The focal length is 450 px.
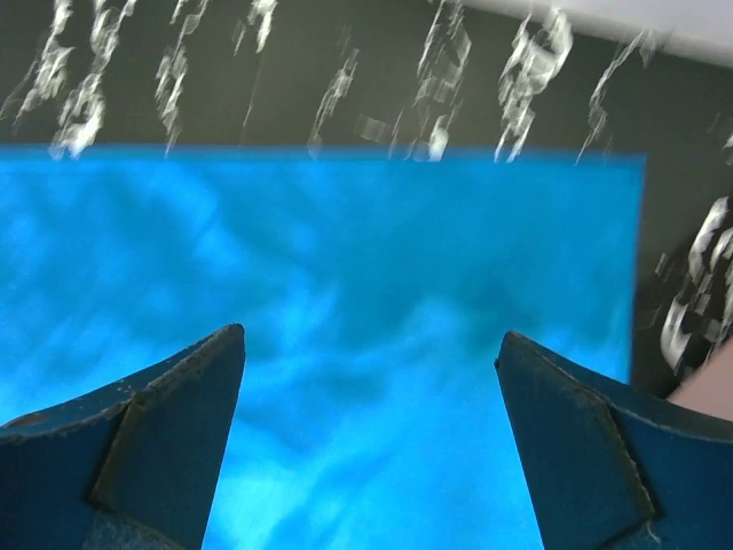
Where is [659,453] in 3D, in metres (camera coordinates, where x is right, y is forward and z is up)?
(0.042, 0.064, -0.025)

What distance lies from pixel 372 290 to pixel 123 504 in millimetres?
148

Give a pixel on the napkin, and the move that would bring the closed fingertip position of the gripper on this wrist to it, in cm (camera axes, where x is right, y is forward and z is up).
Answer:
[344,262], offset (-1.1, 6.6, 2.7)

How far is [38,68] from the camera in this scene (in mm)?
213

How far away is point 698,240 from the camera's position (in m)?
0.216

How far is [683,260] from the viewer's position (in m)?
0.216

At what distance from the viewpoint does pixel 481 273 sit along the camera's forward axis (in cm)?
21.6

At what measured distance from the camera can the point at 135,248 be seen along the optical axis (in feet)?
0.706

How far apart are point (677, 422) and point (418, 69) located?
0.190 meters

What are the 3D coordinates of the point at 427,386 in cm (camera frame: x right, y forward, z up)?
(2.7, 21.6, -5.1)

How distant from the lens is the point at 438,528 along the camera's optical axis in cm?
21.7

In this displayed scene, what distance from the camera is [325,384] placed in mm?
216

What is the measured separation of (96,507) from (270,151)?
0.173 m

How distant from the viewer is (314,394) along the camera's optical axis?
0.216m

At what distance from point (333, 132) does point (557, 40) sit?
116 mm
